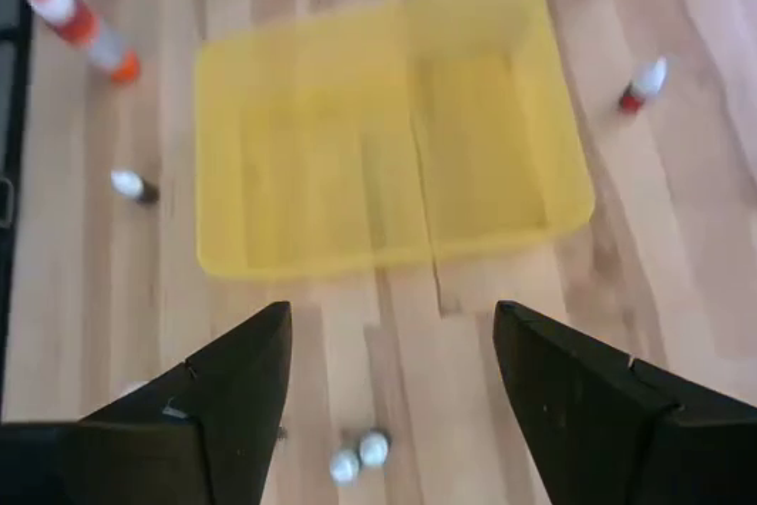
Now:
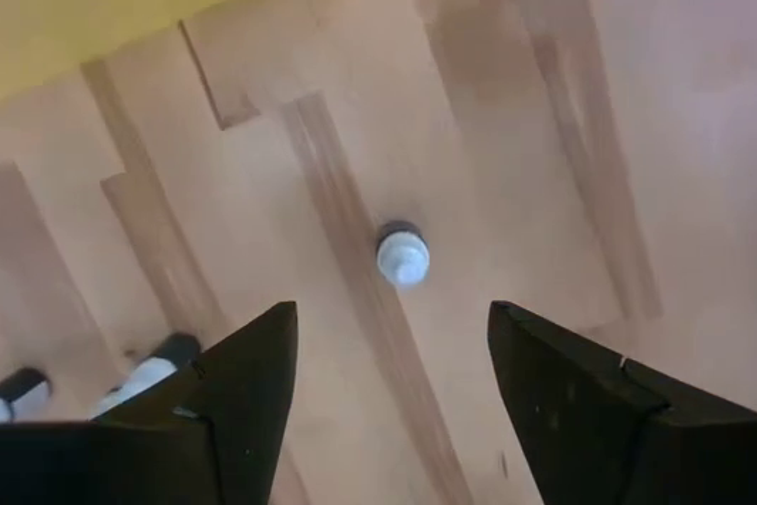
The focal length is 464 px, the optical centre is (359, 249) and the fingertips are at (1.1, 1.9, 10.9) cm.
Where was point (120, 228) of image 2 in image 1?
[365, 354]
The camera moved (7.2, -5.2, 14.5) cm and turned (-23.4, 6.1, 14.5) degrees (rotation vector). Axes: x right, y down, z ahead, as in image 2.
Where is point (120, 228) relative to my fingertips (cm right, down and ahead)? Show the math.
In image 1: (365, 354)
Lens distortion: small
Without the rotation = (365, 354) rotated by (23.4, -6.1, -14.5) degrees = (317, 165)
Shift in x = 317 - 120 = 197 px
Pixels from centre = 317 - 359 = -42 px
Depth = (focal length * move right - pixels from centre * move ahead) / shift = (464 * 7.2 - (-42) * 14.5) / 197 = (3340.8 - (-609)) / 197 = 3949.8 / 197 = 20.0 cm
Right of the camera = (x - centre x) * depth / focal length = (120 - 359) * 20.0 / 464 = -10.3 cm
Down from the camera = (y - centre y) * depth / focal length = (228 - 249) * 20.0 / 464 = -0.9 cm
From the fingertips = (right, down, depth) - fingertips = (-10.3, -0.9, 20.0) - (1.1, 1.9, 10.9) = (-11.4, -2.8, 9.1) cm
Between the fingers? no
